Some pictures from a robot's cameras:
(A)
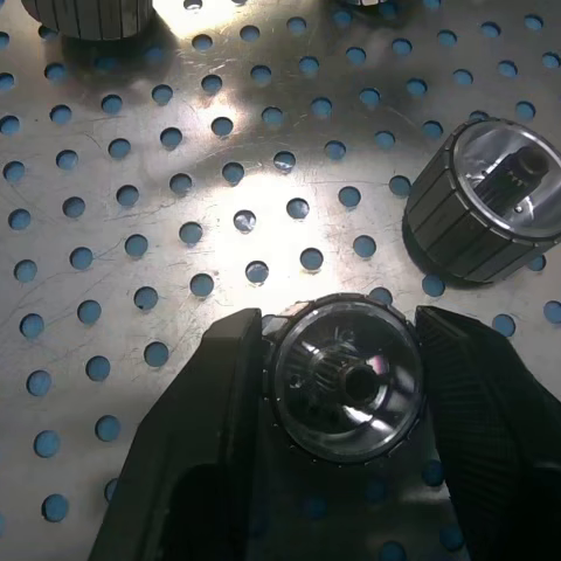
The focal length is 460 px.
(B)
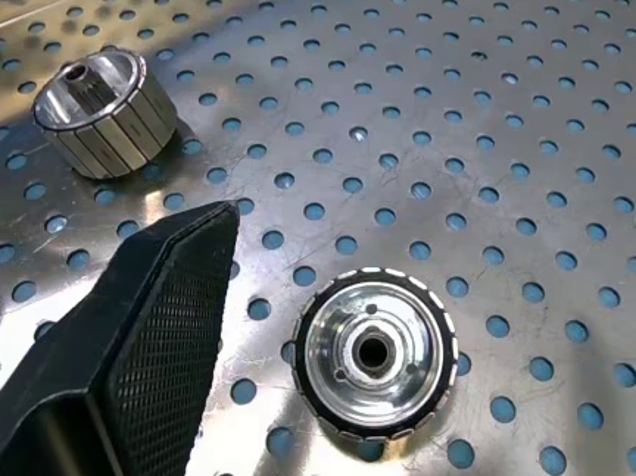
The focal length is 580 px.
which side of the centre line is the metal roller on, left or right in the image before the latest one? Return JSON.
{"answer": "right"}

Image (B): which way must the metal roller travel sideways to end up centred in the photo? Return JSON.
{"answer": "right"}

